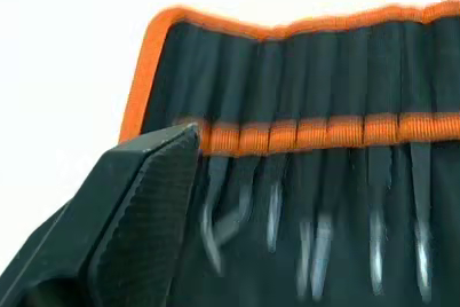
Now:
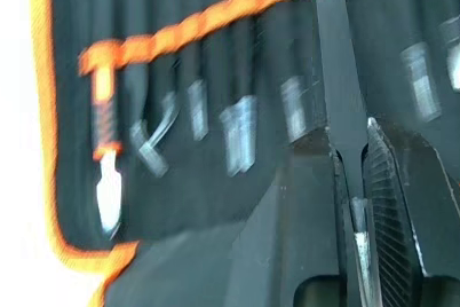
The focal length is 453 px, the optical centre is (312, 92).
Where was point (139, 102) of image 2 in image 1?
[213, 194]
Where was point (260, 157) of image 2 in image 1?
[328, 287]
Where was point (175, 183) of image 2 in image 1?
[231, 285]
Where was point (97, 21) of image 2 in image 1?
[193, 102]
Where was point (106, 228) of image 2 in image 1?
out of view
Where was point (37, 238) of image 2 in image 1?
hidden
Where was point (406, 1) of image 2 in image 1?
out of view
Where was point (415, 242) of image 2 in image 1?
on the gripper
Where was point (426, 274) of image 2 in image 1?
on the gripper
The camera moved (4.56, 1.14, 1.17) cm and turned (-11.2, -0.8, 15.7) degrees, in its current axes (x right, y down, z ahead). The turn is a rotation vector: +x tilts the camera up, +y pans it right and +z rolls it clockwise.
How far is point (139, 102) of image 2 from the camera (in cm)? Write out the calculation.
In image 1: (213, 194)
Lens distortion: small
Corrected for the turn = (213, 194) rotated by (11.2, 0.8, -15.7) degrees = (241, 126)
Shift in x = 241 - 139 = 102 px
Pixels from centre = 241 - 312 = -71 px
Depth = (focal length * move right - pixels from centre * move ahead) / shift = (453 * 4.56 - (-71) * 1.17) / 102 = (2065.68 - (-83.07)) / 102 = 2148.75 / 102 = 21.1 cm
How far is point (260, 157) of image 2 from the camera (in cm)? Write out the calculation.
In image 1: (328, 287)
Lens distortion: small
Corrected for the turn = (328, 287) rotated by (11.2, 0.8, -15.7) degrees = (371, 179)
Shift in x = 371 - 260 = 111 px
Pixels from centre = 371 - 312 = 59 px
Depth = (focal length * move right - pixels from centre * move ahead) / shift = (453 * 4.56 - 59 * 1.17) / 111 = (2065.68 - 69.03) / 111 = 1996.65 / 111 = 18.0 cm
